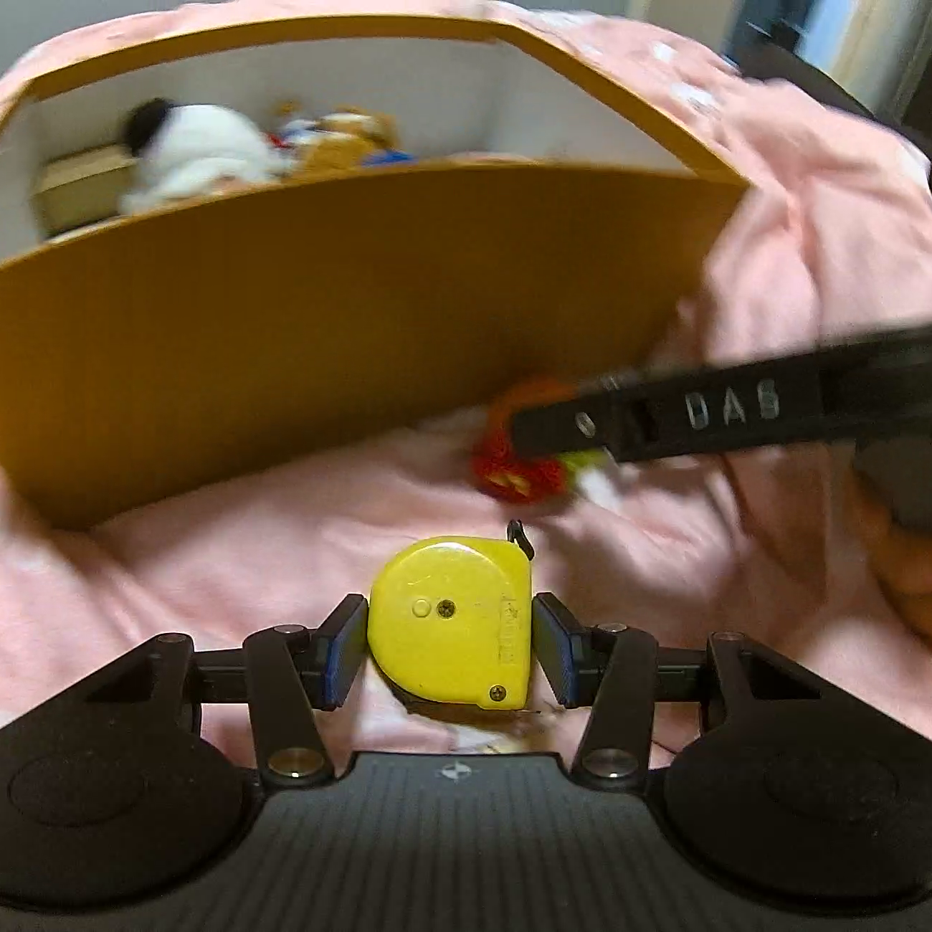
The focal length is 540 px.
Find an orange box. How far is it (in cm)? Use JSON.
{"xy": [282, 315], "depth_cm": 14.5}
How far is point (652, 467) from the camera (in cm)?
23.3
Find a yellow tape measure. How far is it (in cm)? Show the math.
Location: (453, 620)
Endpoints: (447, 703), (454, 535)
Span in pixels = sqrt((454 - 447)^2 + (703 - 535)^2) = 168 px
Physical span ≈ 4.7 cm
Depth = focal length * physical span / span in pixels = 540 * 4.7 / 168 = 15.1 cm
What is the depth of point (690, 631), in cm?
19.3
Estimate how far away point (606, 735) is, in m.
0.07
